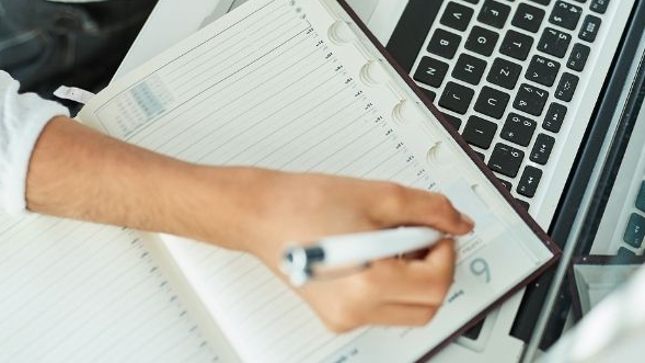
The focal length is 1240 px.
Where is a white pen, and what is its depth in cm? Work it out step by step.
Location: (355, 250)
Endpoints: (281, 265), (444, 233)
Span in the image = √((444 − 281)² + (265 − 233)²) = 166 px
Actual span ≈ 8.3 cm
Distance = focal length × actual span ÷ span in the image = 1240 × 8.3 ÷ 166 = 62.0 cm
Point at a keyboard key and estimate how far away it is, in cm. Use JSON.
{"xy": [419, 14], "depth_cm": 83.5}
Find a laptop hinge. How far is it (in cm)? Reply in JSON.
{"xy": [605, 122], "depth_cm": 78.5}
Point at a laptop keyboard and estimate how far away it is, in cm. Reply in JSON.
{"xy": [511, 13], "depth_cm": 83.2}
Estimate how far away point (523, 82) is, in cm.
80.9
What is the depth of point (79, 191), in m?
0.726
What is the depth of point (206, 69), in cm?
78.7
